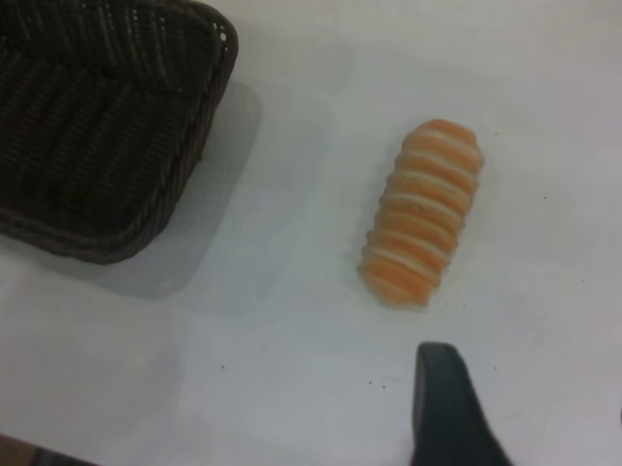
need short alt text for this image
A ridged orange-brown bread-like item near a dark basket on a pale surface.

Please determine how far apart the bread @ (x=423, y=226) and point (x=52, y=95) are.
approx. 33.3 cm

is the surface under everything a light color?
Yes, it's whitish.

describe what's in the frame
An orange-brown, ridged, bread-like item lies on a whitish surface, with a dark woven basket at the upper left and a dark gripper finger poking in from the bottom.

